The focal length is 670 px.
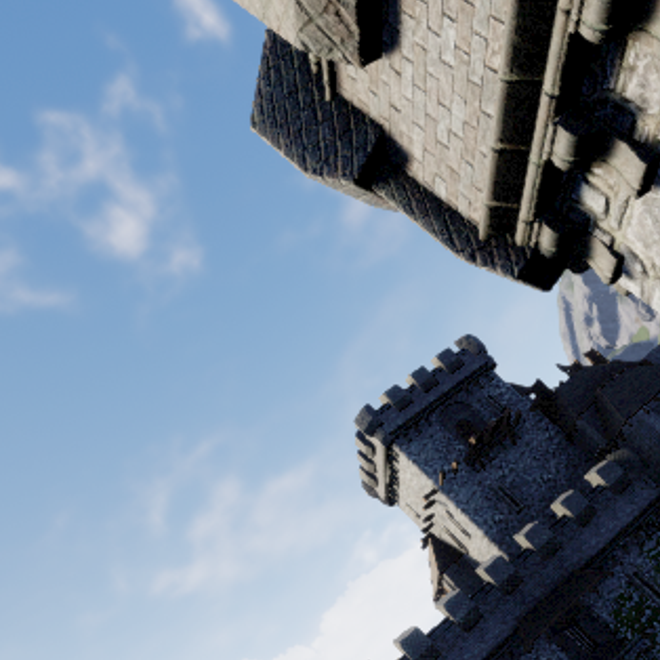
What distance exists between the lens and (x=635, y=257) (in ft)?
18.8

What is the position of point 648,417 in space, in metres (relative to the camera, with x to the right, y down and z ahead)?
(19.76, 5.37, 39.20)

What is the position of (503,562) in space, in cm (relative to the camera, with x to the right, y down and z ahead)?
(938, 1245, 3366)

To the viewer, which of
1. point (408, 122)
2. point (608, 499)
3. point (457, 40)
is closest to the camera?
point (457, 40)

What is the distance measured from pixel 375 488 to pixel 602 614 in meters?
24.9

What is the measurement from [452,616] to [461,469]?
545 inches

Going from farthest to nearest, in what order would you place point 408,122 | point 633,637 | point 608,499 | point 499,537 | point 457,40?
point 499,537
point 608,499
point 633,637
point 408,122
point 457,40

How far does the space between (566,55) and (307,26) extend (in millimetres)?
2593

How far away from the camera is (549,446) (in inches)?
1776

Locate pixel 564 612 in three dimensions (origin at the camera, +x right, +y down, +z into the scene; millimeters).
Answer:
(12599, 15076, 32739)

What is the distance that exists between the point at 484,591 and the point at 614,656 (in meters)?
7.48

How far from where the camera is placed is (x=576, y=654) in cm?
3127

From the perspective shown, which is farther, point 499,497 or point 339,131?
point 499,497

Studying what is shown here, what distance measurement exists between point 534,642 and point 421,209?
103ft

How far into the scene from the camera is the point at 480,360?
49915 millimetres

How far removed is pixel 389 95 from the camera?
23.0 feet

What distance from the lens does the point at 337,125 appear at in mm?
7753

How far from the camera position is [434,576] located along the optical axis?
1943 inches

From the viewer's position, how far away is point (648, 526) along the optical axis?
34.8 m

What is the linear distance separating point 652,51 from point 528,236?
6.28 feet

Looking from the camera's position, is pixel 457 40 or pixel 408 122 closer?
pixel 457 40

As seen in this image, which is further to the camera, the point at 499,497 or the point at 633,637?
the point at 499,497

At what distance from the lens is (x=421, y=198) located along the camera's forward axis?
727 cm
